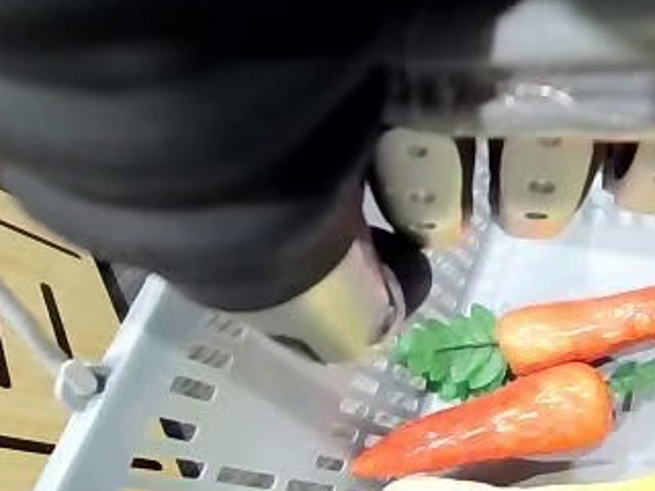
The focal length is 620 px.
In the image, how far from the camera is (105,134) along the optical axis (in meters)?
0.061

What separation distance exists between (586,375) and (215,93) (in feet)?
0.859

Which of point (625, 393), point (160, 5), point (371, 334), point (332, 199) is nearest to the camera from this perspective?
point (160, 5)

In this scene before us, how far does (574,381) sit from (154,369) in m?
0.181

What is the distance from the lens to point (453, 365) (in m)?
0.327

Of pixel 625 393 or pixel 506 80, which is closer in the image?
pixel 506 80

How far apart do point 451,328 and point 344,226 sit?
0.886ft

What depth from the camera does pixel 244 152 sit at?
64 millimetres

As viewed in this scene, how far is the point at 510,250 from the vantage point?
14.20 inches

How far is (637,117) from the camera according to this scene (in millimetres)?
60

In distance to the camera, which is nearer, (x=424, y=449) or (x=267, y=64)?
(x=267, y=64)

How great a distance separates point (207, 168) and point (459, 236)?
0.201 feet

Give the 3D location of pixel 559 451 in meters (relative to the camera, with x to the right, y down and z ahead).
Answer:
(0.109, 0.097, 0.276)

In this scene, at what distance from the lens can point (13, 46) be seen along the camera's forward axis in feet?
0.180

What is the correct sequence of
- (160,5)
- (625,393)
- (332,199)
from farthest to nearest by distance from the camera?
(625,393)
(332,199)
(160,5)

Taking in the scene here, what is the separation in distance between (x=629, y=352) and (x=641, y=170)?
231 millimetres

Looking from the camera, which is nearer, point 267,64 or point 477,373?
point 267,64

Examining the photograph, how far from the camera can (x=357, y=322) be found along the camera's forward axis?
0.330ft

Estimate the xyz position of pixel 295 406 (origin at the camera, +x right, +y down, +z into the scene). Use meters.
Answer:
(-0.013, 0.072, 0.279)

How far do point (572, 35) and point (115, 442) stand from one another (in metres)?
0.213

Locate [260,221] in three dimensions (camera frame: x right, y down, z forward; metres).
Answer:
(-0.007, -0.003, 0.072)

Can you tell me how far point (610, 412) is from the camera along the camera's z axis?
27.4 cm

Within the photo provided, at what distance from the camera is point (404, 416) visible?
1.132 ft
